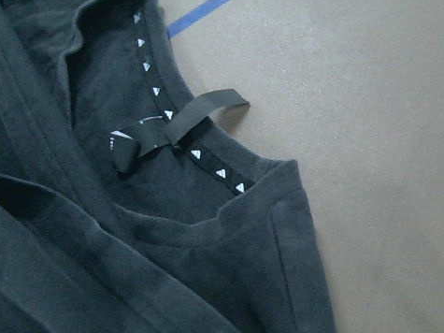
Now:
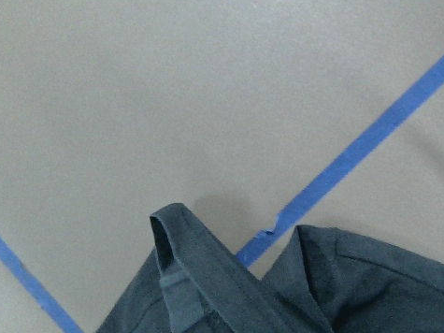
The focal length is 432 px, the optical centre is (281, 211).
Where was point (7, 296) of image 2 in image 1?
out of view
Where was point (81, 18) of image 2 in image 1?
out of view
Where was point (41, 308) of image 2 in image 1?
out of view
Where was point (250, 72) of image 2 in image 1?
out of view
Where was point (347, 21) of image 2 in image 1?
out of view
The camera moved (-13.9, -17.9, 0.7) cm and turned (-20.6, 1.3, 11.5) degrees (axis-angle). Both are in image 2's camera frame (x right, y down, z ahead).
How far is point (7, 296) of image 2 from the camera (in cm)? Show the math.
Same point in image 1: out of view, so can't triangulate
Depth by eye ≈ 25.1 cm
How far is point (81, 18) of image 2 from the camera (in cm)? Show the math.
Same point in image 1: out of view, so can't triangulate
Depth by eye ≈ 23.2 cm
